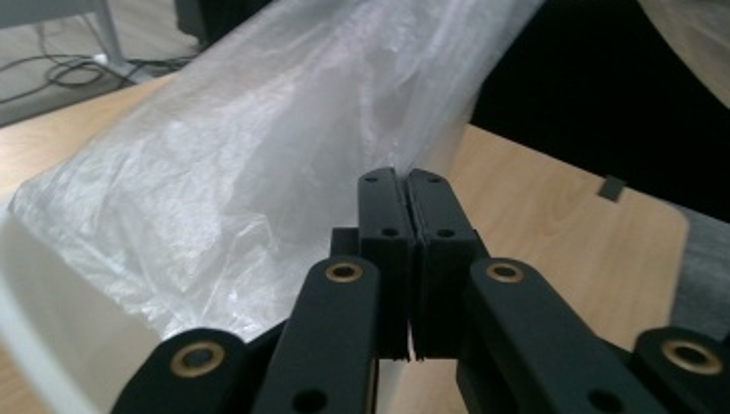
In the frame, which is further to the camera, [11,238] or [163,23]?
[163,23]

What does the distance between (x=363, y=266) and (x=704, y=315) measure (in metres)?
1.451

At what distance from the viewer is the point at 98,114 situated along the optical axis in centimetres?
48.3

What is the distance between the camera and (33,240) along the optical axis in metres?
0.141

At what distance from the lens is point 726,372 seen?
5.3cm

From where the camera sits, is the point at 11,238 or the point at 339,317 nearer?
the point at 339,317

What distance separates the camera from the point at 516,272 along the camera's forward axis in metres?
0.076

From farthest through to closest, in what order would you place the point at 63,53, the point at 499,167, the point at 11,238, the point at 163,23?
the point at 163,23 → the point at 63,53 → the point at 499,167 → the point at 11,238

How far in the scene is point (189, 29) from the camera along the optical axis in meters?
1.949

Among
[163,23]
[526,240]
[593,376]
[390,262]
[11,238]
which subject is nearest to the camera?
[593,376]

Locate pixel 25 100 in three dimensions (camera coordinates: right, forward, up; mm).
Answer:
(-1246, 1637, 391)

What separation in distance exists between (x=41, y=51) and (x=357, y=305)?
7.968 feet

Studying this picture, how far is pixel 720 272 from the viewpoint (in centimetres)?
128.4

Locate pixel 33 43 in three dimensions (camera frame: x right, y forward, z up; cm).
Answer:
(-146.9, 198.4, 72.4)

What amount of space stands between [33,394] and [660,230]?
497 mm

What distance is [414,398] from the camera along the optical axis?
26.3 cm

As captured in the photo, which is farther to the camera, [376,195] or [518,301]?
[376,195]

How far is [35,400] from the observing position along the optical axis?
245 millimetres

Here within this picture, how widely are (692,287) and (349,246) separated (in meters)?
1.498

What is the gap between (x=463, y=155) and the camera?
48.1 centimetres

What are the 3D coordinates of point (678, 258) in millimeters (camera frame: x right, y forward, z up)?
(275, 377, -45)

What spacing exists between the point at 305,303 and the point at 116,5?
9.688 ft

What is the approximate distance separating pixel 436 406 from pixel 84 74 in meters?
2.067
